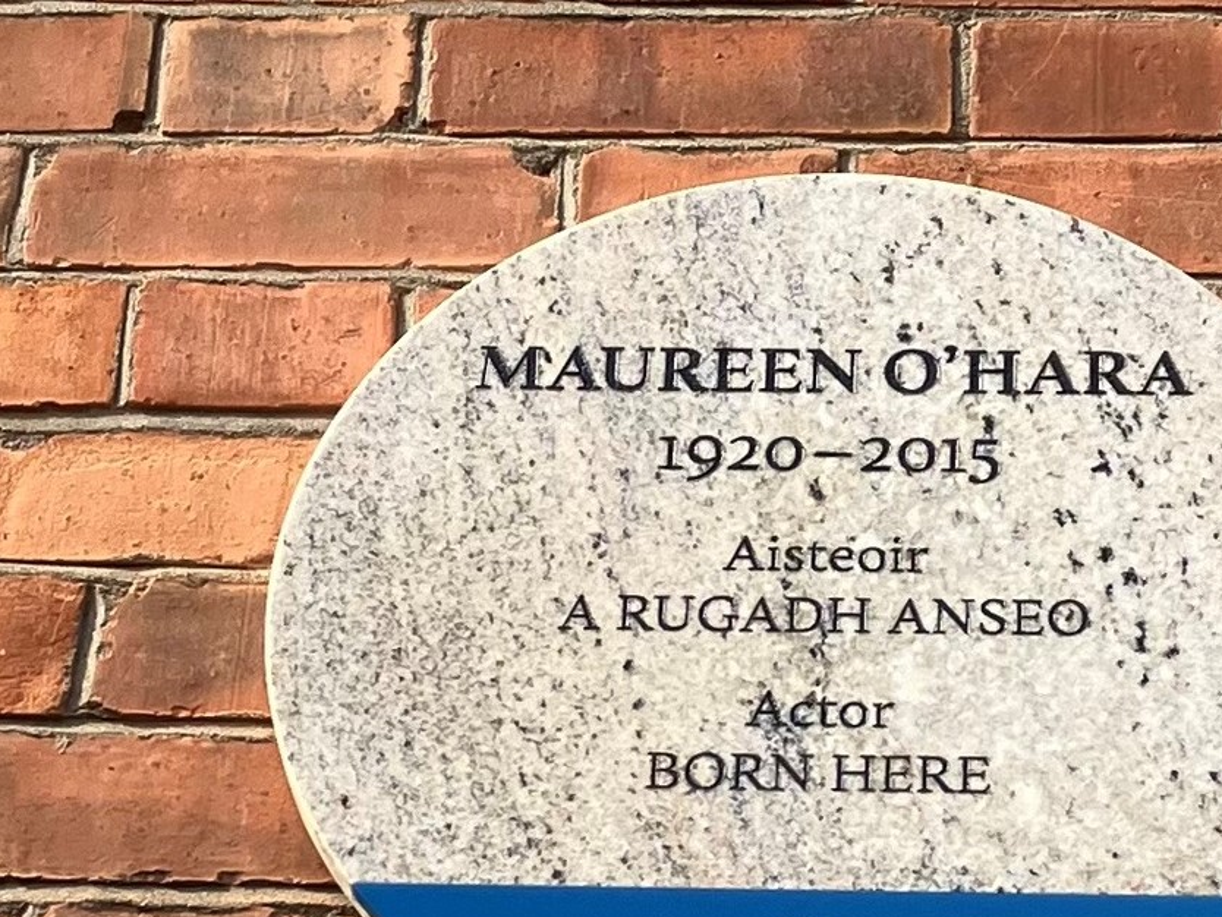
Query: So how far away from us is the weathered brick near x=284, y=207 in this picture? Round it. Say it as you would aloud.
Result: One hundred forty-eight centimetres
Query: What is the real-world size of the weathered brick near x=284, y=207 at its longest? Round it. Say it as you would aloud.
Result: Twenty-three centimetres
